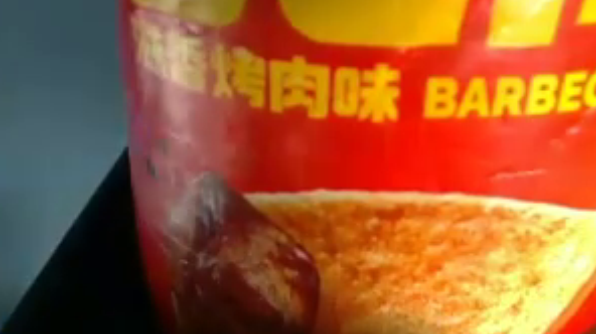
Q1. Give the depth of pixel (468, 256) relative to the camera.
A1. 6.9cm

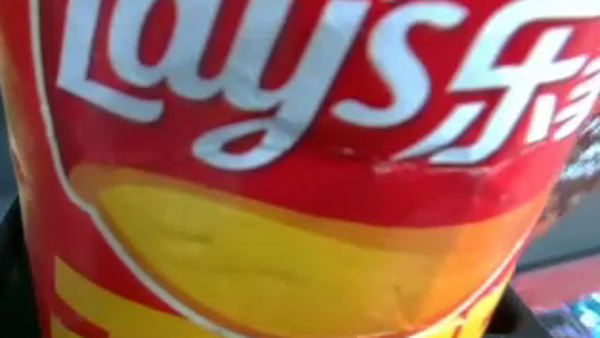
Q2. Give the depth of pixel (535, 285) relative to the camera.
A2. 54.0cm

